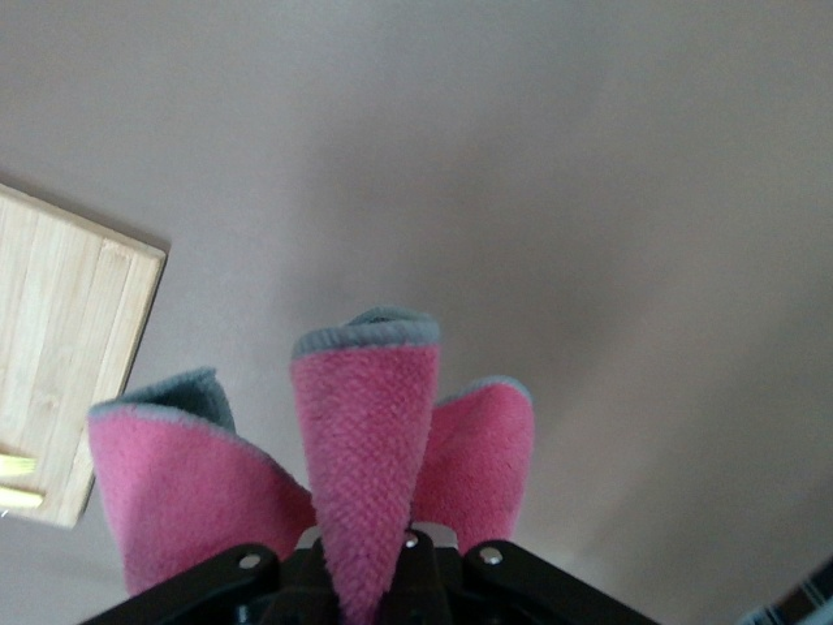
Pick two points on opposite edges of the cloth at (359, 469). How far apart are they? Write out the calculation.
Physical size ≈ 14.8 cm
Edge pixels: (120, 551), (532, 411)
Apparent size = √((532 - 120)² + (551 - 411)²) = 435 px
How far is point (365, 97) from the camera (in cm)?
35.0
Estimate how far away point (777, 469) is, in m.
0.525
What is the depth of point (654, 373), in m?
0.466
